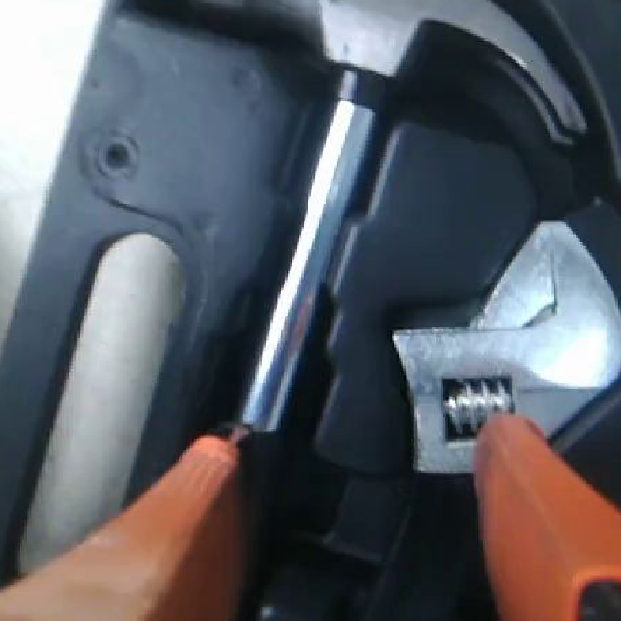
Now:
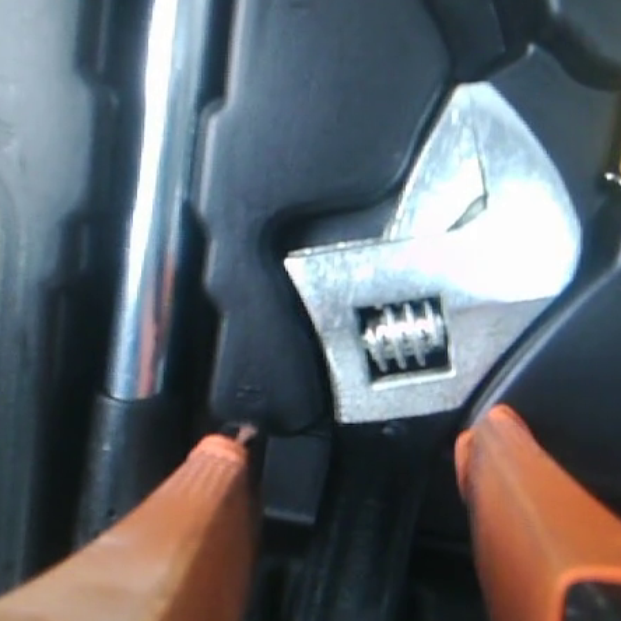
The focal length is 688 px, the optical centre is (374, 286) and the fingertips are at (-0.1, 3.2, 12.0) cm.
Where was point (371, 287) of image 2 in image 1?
[458, 364]
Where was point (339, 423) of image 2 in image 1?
[415, 471]
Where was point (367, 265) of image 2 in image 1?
[457, 346]
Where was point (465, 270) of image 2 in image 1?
[534, 358]
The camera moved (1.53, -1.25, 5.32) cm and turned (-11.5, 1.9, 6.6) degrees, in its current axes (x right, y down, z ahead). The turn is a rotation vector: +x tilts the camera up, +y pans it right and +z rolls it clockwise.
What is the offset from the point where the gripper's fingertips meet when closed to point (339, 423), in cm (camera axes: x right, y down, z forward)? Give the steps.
Match in image 1: (415, 471)
Lens distortion: small
Corrected for the turn = (415, 471) rotated by (11.5, -1.9, -6.6) degrees = (404, 324)
Disparity in y = 324 - 423 = -99 px
Pixels from centre = 324 - 286 = 38 px
Depth = (focal length * move down - pixels from centre * move ahead) / disparity = (688 * (-1.25) - 38 * 5.32) / (-99) = (-860 - 202.16) / (-99) = -1062.16 / (-99) = 10.7 cm
Right of the camera = (x - centre x) * depth / focal length = (339 - 374) * 10.7 / 688 = -0.5 cm
Down from the camera = (y - centre y) * depth / focal length = (423 - 286) * 10.7 / 688 = 2.1 cm
Offset = (right, down, depth) - fingertips = (-0.5, 2.1, 10.7) - (-0.1, 3.2, 12.0) = (-0.4, -1.1, -1.3) cm
Is that point where the fingertips would close? maybe
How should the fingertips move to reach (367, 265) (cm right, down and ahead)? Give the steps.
Match in image 1: (457, 346)
Lens distortion: small
Corrected for the turn = (457, 346) rotated by (11.5, -1.9, -6.6) degrees = (433, 199)
Disparity in x = 433 - 367 = 66 px
Pixels from centre = 433 - 374 = 59 px
Depth = (focal length * move right - pixels from centre * move ahead) / disparity = (688 * 1.53 - 59 * 5.32) / 66 = (1052.64 - 313.88) / 66 = 738.76 / 66 = 11.2 cm
Right of the camera = (x - centre x) * depth / focal length = (367 - 374) * 11.2 / 688 = -0.1 cm
Down from the camera = (y - centre y) * depth / focal length = (265 - 286) * 11.2 / 688 = -0.3 cm
Offset = (right, down, depth) - fingertips = (-0.1, -0.3, 11.2) - (-0.1, 3.2, 12.0) = (0.0, -3.5, -0.8) cm
Is that point where the fingertips would close? no
